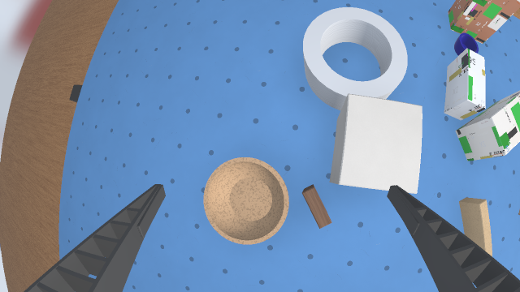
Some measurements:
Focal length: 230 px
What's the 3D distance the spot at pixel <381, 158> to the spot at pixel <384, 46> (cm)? 13.9
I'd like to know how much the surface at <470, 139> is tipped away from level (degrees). 90
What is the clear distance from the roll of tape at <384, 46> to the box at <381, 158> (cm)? 1.0
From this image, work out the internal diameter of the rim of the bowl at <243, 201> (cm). 8.2
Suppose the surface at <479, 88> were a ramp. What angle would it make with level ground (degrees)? 0
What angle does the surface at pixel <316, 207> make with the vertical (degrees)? 90
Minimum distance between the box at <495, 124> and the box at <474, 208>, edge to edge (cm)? 4.4
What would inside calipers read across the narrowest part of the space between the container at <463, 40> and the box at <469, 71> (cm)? 2.3
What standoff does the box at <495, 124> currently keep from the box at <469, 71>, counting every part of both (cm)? 0.7
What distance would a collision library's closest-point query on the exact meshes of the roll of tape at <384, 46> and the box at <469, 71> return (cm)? 7.4
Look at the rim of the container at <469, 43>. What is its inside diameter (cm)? 2.8
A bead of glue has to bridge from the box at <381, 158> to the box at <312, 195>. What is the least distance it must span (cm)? 1.7
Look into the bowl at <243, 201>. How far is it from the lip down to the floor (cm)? 2.6
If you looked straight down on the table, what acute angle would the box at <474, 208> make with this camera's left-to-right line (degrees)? 73
